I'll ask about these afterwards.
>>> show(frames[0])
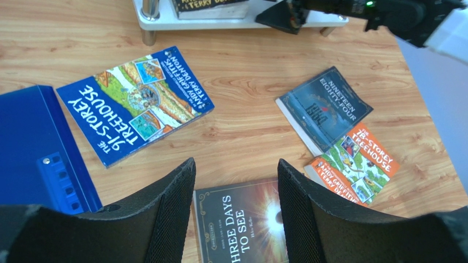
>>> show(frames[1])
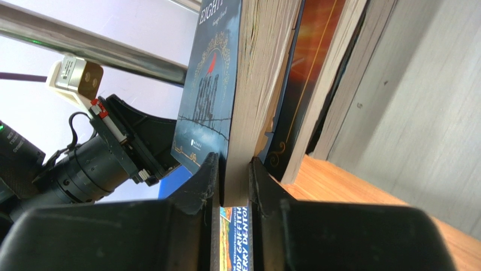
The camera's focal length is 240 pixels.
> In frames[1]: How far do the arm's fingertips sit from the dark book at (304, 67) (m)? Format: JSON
{"result_m": 0.070}
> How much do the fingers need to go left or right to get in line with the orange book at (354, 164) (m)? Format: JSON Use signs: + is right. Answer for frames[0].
{"right_m": 0.242}
